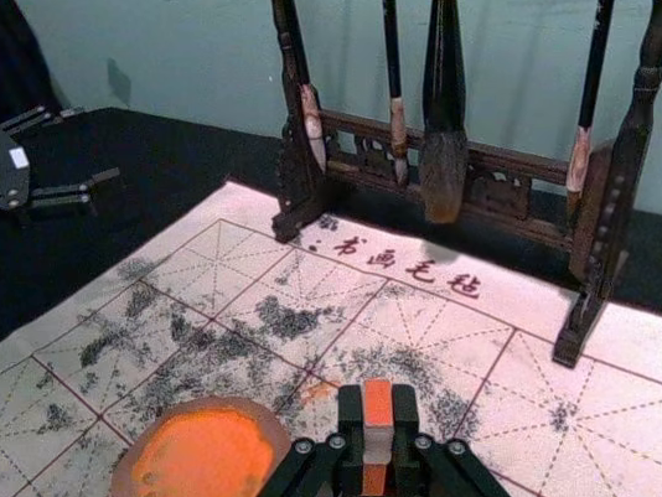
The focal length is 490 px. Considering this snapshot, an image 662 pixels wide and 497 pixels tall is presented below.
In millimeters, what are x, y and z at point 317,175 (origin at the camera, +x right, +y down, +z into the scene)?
(-11, -64, 427)

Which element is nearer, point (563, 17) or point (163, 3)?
point (563, 17)

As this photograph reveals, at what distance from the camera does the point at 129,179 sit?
0.589 metres

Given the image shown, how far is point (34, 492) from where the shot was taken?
0.291 m

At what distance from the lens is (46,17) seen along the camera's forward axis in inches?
30.70

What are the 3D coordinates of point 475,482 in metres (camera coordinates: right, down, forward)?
(0.039, 0.063, 0.129)

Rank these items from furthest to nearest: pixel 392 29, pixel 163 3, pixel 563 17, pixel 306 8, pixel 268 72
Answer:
pixel 163 3, pixel 268 72, pixel 306 8, pixel 563 17, pixel 392 29

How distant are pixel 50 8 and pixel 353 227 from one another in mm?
654

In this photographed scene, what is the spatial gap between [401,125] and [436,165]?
4.4 centimetres

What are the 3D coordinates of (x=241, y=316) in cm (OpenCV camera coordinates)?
(-6.8, 5.2, 37.4)

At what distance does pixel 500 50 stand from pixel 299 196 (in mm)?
206

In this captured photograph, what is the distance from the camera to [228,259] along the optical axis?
0.432 metres

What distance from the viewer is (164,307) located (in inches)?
15.63

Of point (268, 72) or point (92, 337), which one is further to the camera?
point (268, 72)

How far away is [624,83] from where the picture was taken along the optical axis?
345 millimetres

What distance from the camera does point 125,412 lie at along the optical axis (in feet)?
1.059

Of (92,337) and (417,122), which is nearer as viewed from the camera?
(92,337)

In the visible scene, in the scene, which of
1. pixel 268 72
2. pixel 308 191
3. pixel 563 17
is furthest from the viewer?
pixel 268 72

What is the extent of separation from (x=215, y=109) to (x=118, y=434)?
1.500 ft

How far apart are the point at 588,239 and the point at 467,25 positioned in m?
0.213

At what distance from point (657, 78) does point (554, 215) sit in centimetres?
20.0

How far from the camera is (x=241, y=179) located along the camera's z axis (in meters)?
0.541

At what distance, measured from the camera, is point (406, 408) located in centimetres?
15.4
